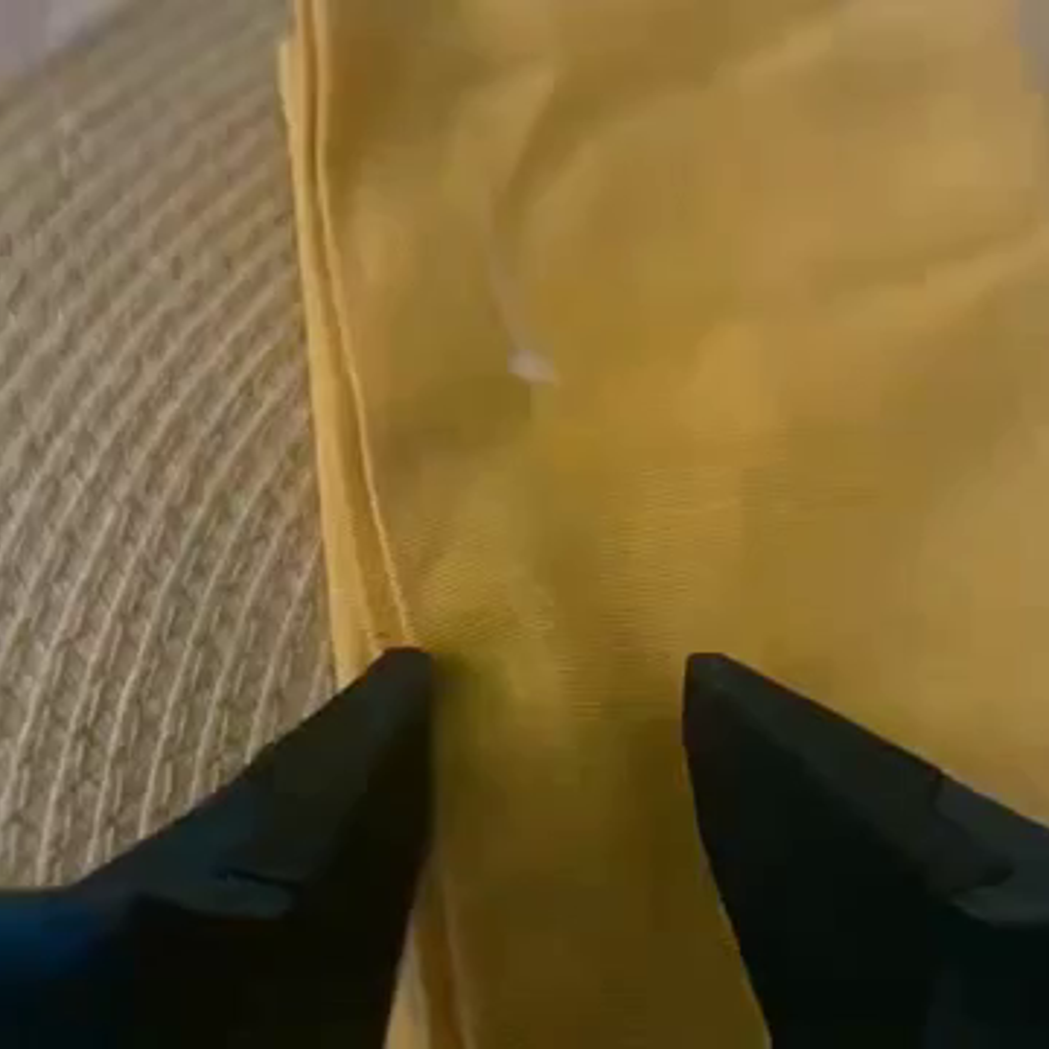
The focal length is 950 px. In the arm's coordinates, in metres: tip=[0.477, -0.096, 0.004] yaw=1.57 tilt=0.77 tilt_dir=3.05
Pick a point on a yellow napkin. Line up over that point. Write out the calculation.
Yellow napkin: pixel (747, 403)
Spot straight below the gripper: (552, 701)
Error right in the image ≈ 0.028 m
Error up in the image ≈ 0.041 m
Image right, in the arm's axes = (cos(yaw), sin(yaw)) = (cos(1.57), sin(1.57)) = (0.001, 1.000)
Image up, in the arm's axes = (-sin(yaw), cos(yaw)) = (-1.000, 0.001)
Move = error right × image right + error up × image up = 0.028 × (0.001, 1.000) + 0.041 × (-1.000, 0.001) = (-0.041, 0.028) m
Goal = tip + move = (0.477, -0.096) + (-0.041, 0.028) = (0.436, -0.068) m
Distance to move = √((-0.041)² + 0.028²) = 0.050 m
Lined up before moving (within 0.02 m)? 0.050 ≥ 0.02, so no
